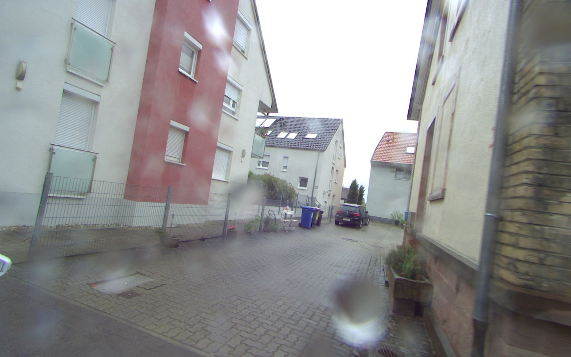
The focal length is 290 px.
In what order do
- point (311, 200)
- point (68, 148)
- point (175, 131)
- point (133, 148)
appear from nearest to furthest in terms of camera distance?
point (68, 148), point (133, 148), point (175, 131), point (311, 200)

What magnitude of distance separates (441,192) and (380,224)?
20518mm

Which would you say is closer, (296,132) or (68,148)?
(68,148)

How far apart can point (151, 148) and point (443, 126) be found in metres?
7.67

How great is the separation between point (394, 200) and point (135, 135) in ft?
82.5

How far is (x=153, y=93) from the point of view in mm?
8548

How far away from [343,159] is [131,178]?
28508 mm

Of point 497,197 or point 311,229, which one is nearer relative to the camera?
point 497,197

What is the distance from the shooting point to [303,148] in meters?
27.4

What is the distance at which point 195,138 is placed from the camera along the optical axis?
33.9ft

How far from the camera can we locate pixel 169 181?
31.0ft

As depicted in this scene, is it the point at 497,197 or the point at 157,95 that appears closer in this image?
the point at 497,197

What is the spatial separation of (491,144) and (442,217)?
2045mm

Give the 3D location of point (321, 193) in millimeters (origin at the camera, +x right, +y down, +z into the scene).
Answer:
(3311, 670, 27848)

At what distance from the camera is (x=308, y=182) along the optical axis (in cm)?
2713

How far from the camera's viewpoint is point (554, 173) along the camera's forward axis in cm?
188

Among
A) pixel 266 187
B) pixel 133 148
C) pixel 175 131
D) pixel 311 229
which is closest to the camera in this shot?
pixel 133 148

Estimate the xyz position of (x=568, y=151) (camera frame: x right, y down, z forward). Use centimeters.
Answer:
(179, -21, 186)

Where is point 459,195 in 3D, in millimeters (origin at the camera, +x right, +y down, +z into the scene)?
(2275, 113, 3864)

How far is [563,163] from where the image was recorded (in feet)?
6.10

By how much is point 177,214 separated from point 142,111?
3375mm

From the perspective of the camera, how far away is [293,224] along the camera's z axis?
576 inches

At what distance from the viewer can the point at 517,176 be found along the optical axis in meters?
2.11
